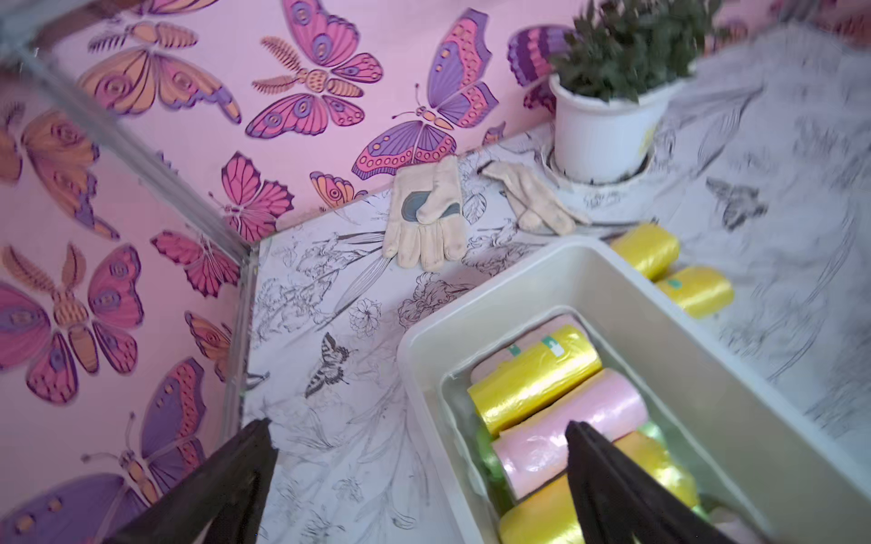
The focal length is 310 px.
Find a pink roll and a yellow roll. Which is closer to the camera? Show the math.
Pink roll: at (606, 403), depth ≈ 25.5 cm
Yellow roll: at (533, 378), depth ≈ 28.4 cm
Comparison: 25.5 < 28.4
Closer: pink roll
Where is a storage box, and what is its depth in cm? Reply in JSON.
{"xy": [760, 459], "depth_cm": 20.1}
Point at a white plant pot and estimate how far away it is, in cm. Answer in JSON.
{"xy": [603, 134], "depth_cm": 39.5}
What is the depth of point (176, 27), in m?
0.379
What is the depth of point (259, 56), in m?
0.423
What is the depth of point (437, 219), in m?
0.510
